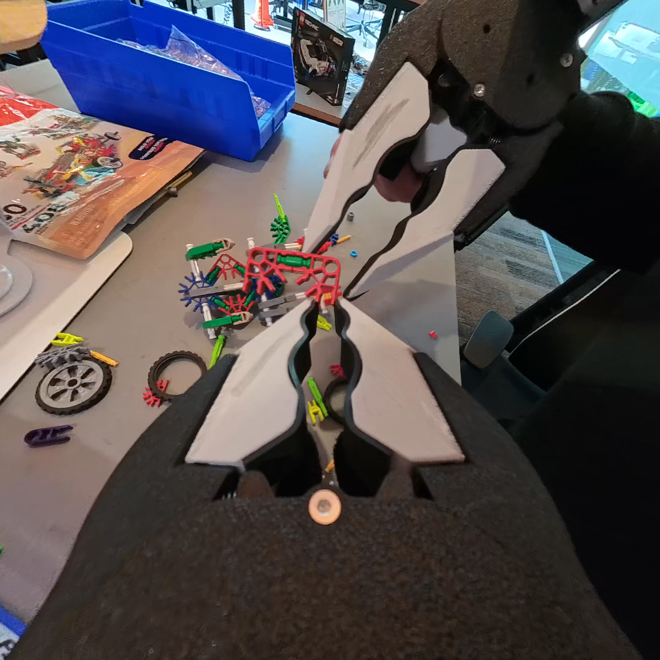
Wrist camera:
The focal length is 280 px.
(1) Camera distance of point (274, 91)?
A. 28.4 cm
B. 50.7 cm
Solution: B
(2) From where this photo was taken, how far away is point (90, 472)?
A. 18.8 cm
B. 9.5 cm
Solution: A
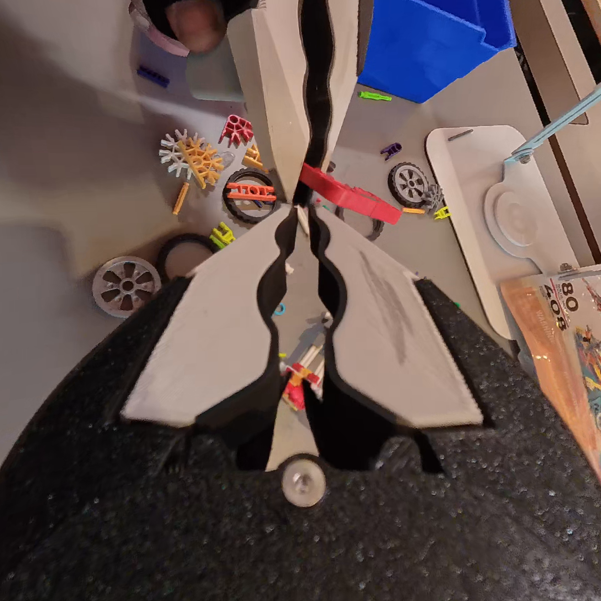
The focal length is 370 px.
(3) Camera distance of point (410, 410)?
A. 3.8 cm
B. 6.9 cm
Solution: B
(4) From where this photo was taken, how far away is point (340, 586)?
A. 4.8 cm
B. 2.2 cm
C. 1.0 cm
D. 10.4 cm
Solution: A
